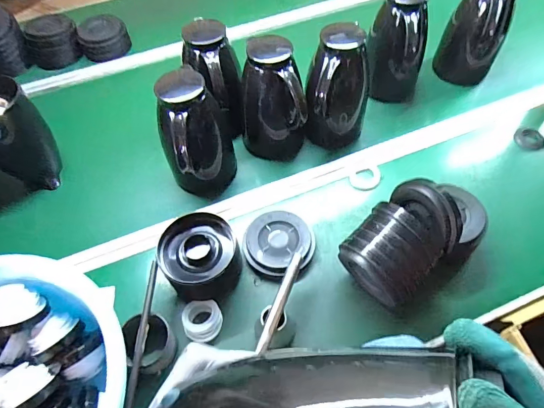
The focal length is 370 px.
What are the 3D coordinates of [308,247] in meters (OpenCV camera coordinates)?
(0.062, 0.074, 0.620)

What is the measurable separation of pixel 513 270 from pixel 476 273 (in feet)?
0.229

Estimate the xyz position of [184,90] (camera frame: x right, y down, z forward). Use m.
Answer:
(-0.138, -0.179, 0.579)

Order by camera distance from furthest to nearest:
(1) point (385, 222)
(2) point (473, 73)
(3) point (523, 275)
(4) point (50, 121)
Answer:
(2) point (473, 73), (4) point (50, 121), (3) point (523, 275), (1) point (385, 222)

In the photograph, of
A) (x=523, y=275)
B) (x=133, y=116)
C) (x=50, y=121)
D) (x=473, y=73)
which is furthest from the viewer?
(x=473, y=73)

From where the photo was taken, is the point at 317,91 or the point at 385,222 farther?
the point at 317,91

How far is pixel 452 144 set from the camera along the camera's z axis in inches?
30.90

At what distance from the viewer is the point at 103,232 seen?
79.5 centimetres

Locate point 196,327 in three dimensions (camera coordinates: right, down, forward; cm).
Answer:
(-11.5, 19.0, 56.1)

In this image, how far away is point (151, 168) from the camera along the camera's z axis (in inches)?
32.22

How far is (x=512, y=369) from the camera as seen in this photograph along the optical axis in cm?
17.4

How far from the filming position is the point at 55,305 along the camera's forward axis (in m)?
0.534

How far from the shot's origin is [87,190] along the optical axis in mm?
780

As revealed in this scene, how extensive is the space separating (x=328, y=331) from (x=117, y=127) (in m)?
0.591

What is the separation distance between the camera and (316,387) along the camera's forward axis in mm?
396

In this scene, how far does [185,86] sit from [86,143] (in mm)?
314

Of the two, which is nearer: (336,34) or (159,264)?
(159,264)

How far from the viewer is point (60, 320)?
1.753ft

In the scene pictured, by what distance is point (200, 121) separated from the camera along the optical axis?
0.632m

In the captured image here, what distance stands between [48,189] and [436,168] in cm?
78.8

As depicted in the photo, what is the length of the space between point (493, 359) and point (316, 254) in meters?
0.455

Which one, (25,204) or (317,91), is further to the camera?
(25,204)

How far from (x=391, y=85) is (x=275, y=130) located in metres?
0.306
